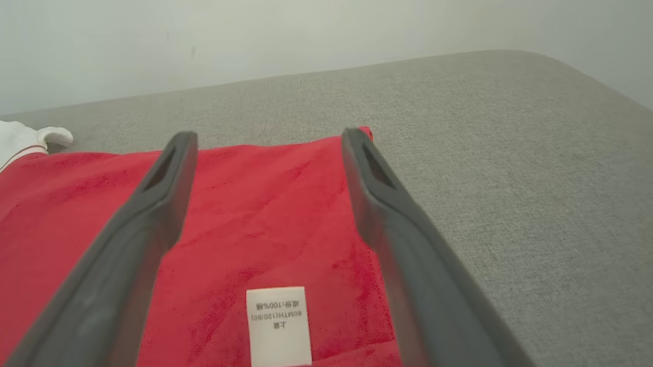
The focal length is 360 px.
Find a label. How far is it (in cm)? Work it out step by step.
Position in the image: (277, 327)
Edges: (249, 330), (308, 325)
Apparent size = √((308 - 249)² + (330 - 325)²) = 59 px
Real size ≈ 2.6 cm
Depth = focal length × real size / apparent size = 360 × 2.6 / 59 = 15.9 cm
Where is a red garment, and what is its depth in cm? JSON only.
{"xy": [31, 252], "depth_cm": 23.2}
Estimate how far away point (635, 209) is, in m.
0.212
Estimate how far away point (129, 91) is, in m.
0.637
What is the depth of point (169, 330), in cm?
17.9
